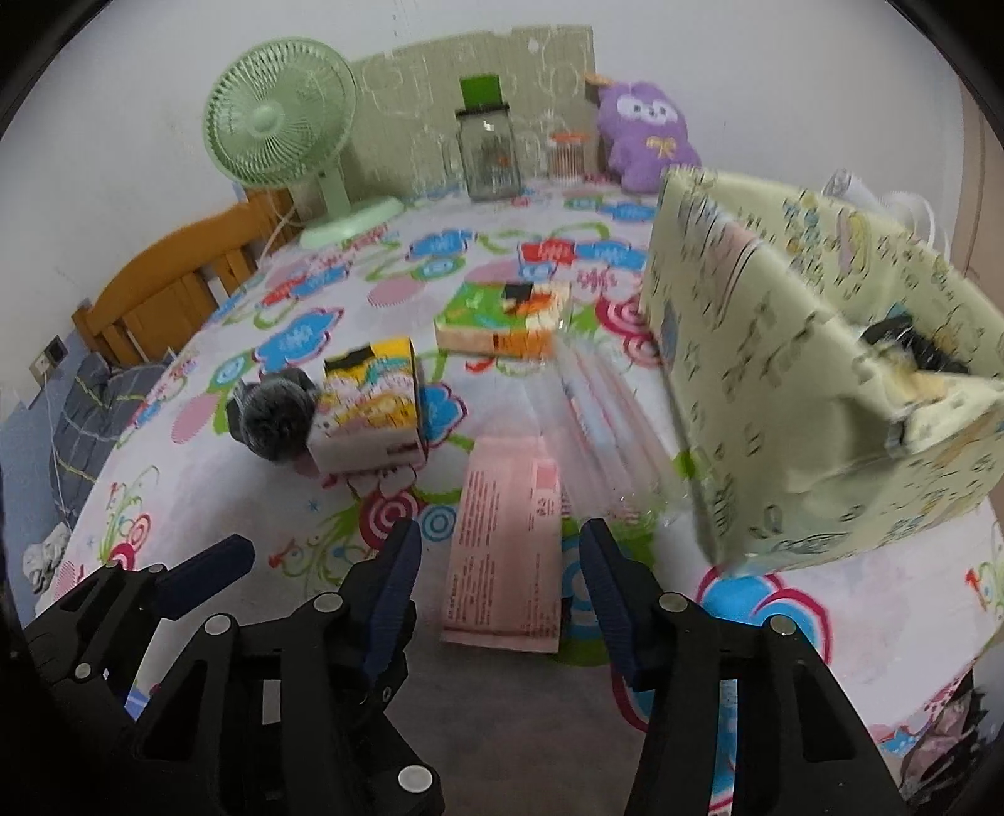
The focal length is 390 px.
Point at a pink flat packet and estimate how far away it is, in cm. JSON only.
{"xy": [509, 553], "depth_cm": 13.2}
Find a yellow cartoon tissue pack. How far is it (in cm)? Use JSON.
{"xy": [371, 405], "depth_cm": 17.0}
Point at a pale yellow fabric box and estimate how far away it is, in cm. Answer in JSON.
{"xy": [804, 390], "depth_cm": 6.3}
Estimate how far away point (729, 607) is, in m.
0.110
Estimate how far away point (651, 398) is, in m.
0.182
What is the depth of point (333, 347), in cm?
26.2
